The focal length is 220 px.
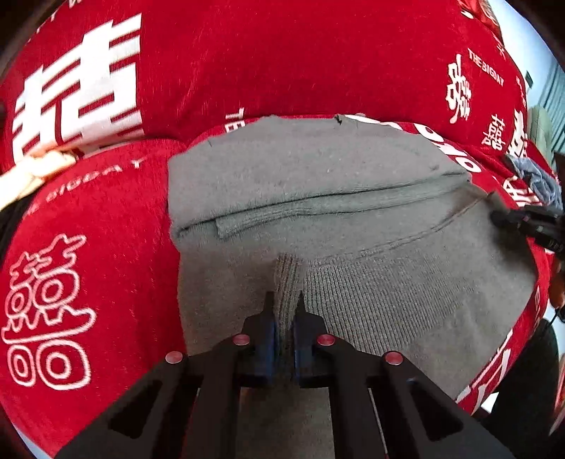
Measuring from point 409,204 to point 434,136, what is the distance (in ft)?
1.209

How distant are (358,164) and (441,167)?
0.500 ft

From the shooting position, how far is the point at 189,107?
29.4cm

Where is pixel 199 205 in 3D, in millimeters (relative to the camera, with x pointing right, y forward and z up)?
(-76, 188, 33)

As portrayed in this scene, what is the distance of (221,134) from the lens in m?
0.318

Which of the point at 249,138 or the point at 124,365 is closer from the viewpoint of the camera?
the point at 124,365

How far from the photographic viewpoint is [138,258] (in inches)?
7.31

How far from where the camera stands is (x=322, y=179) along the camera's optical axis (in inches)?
8.11

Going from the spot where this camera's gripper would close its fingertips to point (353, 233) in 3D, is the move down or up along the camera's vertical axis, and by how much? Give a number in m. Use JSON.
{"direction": "up", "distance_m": 0.043}

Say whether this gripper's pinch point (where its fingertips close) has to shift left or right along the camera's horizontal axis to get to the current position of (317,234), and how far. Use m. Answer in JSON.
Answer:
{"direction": "right", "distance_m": 0.030}

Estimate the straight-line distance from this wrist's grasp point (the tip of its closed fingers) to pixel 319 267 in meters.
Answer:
0.049

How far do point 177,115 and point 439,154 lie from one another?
45.1cm

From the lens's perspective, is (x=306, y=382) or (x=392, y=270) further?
(x=392, y=270)

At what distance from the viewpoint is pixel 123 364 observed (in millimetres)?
127

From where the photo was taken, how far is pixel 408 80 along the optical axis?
0.301 meters

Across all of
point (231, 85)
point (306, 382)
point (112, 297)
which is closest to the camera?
point (306, 382)

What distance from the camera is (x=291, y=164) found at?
22.4 cm

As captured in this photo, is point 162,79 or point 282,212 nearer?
point 282,212

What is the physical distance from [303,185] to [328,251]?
67mm

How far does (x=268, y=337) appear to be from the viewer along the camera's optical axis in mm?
85

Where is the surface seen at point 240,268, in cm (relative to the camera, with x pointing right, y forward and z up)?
(-3.2, 16.4, -1.9)

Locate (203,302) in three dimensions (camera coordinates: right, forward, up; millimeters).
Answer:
(-57, 147, -43)

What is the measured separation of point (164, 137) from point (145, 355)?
362 millimetres

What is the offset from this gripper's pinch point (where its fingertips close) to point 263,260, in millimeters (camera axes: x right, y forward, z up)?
(-15, 38, 21)

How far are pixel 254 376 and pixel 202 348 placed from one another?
0.076m

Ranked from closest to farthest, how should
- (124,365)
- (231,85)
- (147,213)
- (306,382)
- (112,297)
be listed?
(306,382) → (124,365) → (112,297) → (147,213) → (231,85)

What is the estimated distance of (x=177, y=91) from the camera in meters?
0.263
